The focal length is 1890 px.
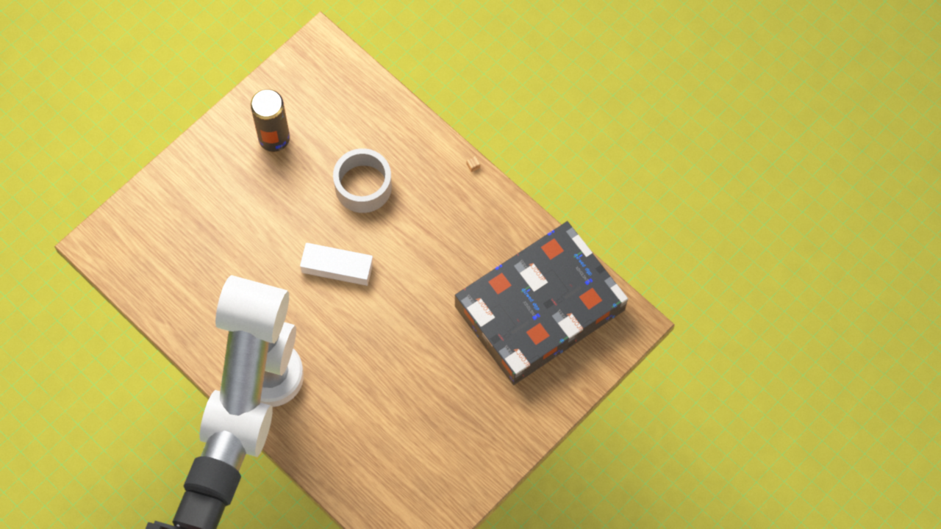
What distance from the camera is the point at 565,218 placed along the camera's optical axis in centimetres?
398.8

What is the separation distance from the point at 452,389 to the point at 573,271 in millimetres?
266

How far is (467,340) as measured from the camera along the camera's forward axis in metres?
3.008

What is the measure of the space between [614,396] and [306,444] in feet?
3.474

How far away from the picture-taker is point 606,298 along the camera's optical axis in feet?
9.759

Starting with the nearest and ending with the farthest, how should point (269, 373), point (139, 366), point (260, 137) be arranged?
point (269, 373) → point (260, 137) → point (139, 366)

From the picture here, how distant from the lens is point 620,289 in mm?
2981

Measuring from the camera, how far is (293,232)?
307.2 cm

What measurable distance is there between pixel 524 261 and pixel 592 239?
99.1 cm

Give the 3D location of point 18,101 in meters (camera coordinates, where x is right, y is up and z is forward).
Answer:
(-0.976, 0.351, 4.076)

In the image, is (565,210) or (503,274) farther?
(565,210)

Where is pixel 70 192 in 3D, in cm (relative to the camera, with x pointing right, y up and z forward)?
(-84.6, 15.3, 400.1)

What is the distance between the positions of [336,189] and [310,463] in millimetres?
450

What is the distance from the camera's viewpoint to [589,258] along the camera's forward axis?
299.9 centimetres

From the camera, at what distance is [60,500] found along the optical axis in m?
3.761

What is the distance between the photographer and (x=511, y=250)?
3.064 meters

